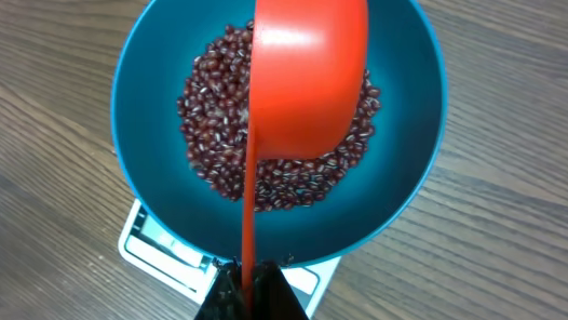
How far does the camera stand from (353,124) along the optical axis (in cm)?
21.8

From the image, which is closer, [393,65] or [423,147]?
[423,147]

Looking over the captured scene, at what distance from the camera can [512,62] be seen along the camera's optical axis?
26.1 centimetres

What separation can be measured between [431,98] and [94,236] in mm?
267

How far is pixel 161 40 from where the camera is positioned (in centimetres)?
19.8

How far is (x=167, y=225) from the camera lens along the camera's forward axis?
0.171 meters

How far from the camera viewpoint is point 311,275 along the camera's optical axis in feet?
0.784

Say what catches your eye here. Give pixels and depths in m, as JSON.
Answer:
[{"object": "bowl", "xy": [134, 102], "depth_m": 0.191}, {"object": "tipped scoop", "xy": [307, 69], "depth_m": 0.094}]

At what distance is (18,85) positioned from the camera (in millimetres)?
299

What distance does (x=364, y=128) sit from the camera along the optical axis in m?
0.218

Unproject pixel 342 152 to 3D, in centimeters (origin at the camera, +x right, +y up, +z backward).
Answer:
(3.6, 0.4, -22.0)

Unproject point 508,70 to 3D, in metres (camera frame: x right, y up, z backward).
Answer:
(0.161, 0.064, -0.260)

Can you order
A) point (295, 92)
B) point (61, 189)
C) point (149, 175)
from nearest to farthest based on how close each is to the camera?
1. point (295, 92)
2. point (149, 175)
3. point (61, 189)

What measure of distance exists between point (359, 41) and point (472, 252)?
21.1cm

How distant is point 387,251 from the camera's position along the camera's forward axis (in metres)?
0.257

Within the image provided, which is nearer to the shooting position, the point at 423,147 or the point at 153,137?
the point at 423,147

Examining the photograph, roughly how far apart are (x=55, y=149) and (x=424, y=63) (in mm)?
293

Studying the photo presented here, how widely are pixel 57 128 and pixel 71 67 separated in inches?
2.17
